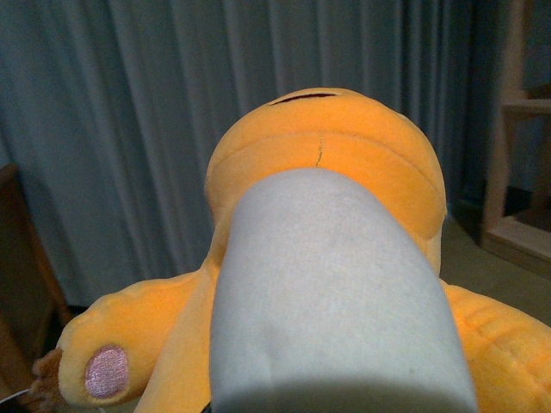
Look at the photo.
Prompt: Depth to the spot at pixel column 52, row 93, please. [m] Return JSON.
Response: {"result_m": 0.867}

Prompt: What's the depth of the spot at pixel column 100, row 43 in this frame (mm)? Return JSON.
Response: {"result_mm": 827}

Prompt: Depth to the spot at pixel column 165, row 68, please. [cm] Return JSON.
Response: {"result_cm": 87.7}

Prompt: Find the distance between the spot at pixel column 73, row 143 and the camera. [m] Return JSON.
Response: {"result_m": 0.916}

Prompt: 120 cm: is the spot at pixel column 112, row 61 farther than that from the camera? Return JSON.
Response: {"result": false}

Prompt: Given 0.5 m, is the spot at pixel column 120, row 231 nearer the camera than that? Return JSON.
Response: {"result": false}

